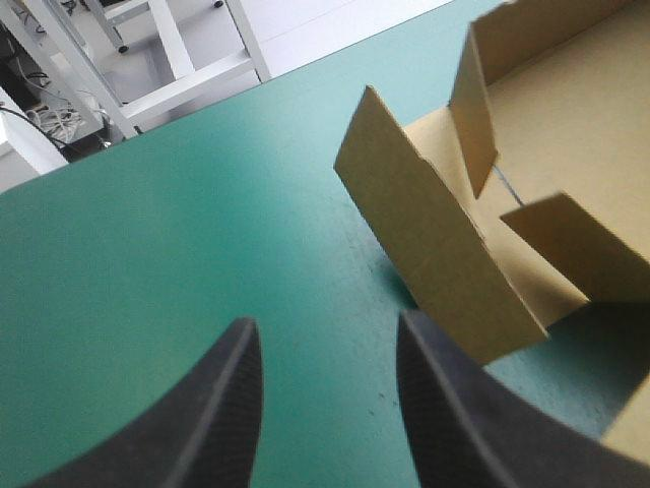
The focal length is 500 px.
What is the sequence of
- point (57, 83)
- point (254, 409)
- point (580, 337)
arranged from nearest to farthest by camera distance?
point (254, 409), point (580, 337), point (57, 83)

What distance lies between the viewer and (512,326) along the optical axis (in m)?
0.280

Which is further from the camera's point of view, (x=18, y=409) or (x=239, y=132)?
(x=239, y=132)

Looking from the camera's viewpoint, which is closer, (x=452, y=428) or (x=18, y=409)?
(x=452, y=428)

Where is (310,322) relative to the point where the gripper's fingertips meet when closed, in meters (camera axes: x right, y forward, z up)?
(-0.010, 0.275, -0.050)

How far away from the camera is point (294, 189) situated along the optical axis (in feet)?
1.632

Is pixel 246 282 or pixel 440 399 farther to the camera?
pixel 246 282

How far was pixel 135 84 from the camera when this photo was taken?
2.335 metres

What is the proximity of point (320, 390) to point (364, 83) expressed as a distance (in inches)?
14.06

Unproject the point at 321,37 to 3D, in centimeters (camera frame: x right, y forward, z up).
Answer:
(0.2, 214.0, 77.3)

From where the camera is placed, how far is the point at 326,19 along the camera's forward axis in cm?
221.2

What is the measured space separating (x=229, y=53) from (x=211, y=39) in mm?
201

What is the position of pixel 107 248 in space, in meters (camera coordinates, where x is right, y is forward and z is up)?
(-0.218, 0.515, -0.030)

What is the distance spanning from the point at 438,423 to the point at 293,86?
56.4 cm

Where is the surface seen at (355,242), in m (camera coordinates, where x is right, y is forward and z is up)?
(0.030, 0.434, -0.020)

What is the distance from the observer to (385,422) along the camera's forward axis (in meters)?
0.331

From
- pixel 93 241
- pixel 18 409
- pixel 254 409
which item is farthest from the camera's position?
pixel 93 241

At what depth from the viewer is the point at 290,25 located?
7.420ft

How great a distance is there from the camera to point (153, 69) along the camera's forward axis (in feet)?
7.839

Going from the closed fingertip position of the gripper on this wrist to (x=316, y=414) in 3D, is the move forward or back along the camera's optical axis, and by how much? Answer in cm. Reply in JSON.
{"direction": "forward", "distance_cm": 22.7}

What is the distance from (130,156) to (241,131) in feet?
0.472

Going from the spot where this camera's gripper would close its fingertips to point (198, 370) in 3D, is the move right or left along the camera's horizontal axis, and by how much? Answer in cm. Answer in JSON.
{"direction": "left", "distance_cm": 2.4}

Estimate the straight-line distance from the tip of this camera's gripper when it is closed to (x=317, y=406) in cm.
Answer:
25.1

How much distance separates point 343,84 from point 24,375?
0.432 meters

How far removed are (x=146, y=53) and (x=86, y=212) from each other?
86.57 inches

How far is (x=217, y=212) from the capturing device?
50.5cm

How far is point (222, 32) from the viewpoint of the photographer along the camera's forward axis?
7.937ft
